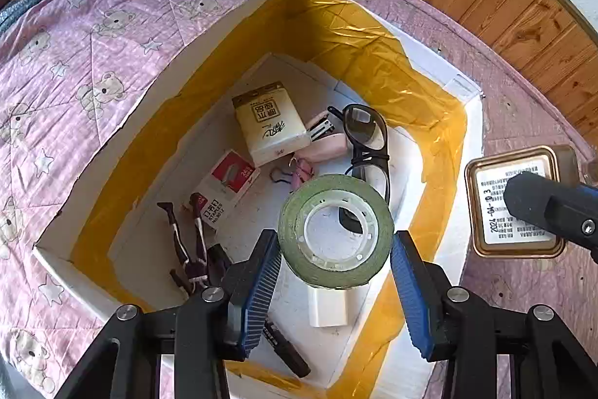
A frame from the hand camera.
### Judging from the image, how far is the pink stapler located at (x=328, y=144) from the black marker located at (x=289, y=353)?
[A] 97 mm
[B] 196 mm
B

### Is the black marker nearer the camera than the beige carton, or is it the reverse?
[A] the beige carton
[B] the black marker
B

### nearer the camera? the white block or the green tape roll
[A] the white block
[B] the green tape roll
B

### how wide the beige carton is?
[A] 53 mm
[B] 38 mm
A

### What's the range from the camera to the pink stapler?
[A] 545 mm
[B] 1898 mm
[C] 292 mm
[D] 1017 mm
C

